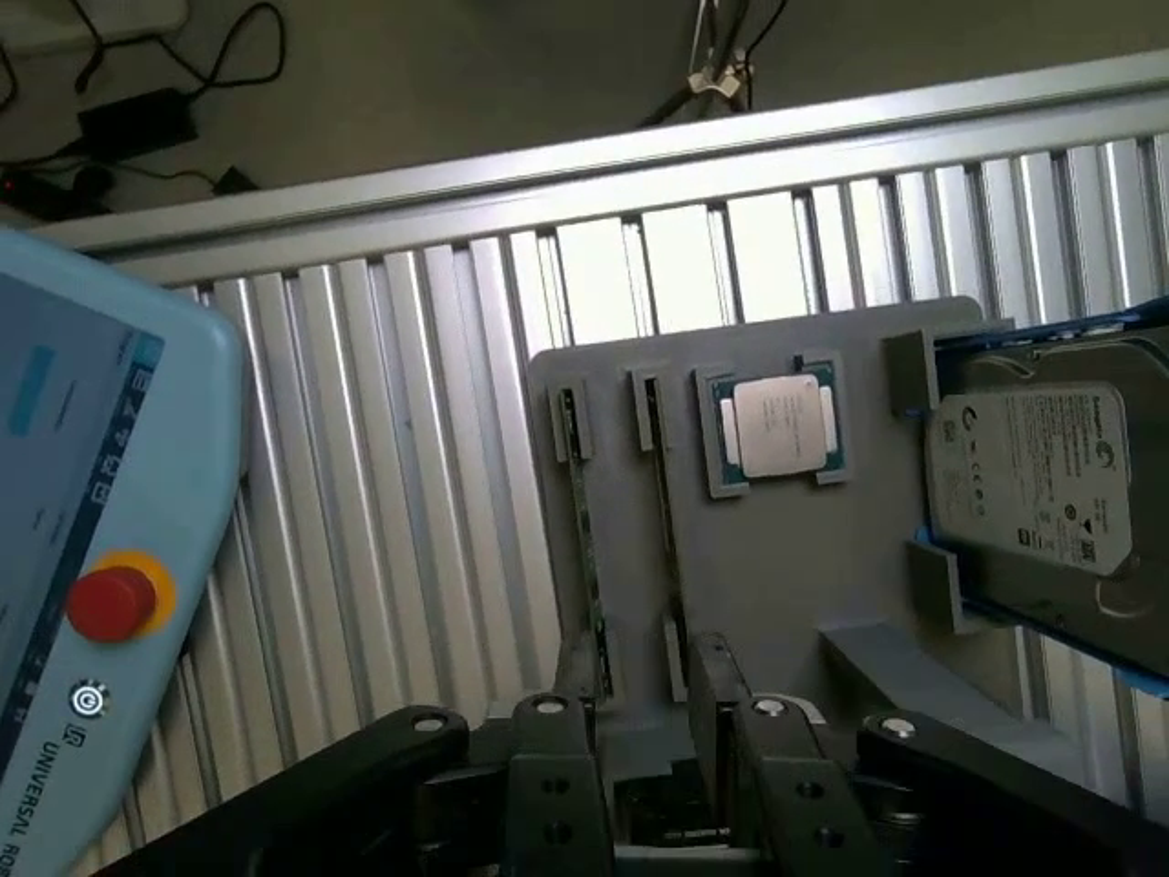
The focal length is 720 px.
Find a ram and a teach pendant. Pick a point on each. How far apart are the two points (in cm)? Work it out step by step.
Ram: at (587, 549), depth ≈ 32.4 cm
Teach pendant: at (92, 549), depth ≈ 30.2 cm
Difference across the image ≈ 21.0 cm
Depth difference = 32.4 - 30.2 = 2.2 cm
Distance = √(difference across the image² + depth difference²) = √(21.0² + 2.2²) = 21.1 cm
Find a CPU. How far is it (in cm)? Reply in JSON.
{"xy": [777, 424], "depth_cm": 31.3}
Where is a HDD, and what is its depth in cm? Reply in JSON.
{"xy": [1051, 475], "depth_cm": 23.7}
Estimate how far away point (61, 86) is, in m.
1.180
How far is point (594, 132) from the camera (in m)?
1.162
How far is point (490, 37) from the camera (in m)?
1.165
